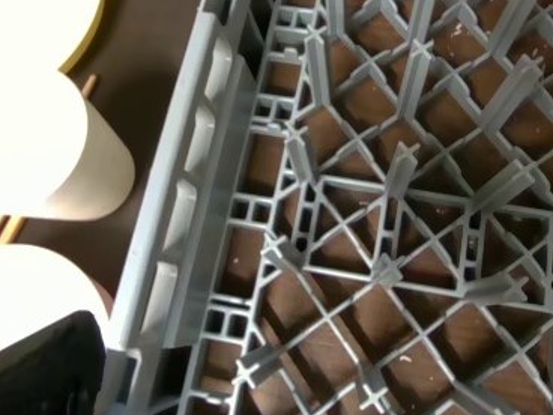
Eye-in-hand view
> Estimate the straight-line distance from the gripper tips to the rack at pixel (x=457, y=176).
22cm.
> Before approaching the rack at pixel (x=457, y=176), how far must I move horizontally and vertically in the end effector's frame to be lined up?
Right by 8cm, down by 5cm.
